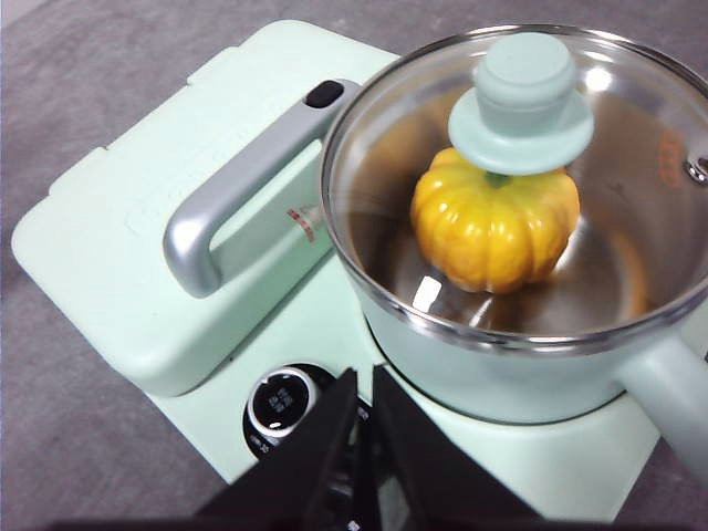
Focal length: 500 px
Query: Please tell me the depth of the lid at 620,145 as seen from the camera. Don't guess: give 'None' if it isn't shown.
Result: 0.210 metres
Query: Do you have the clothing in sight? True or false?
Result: false
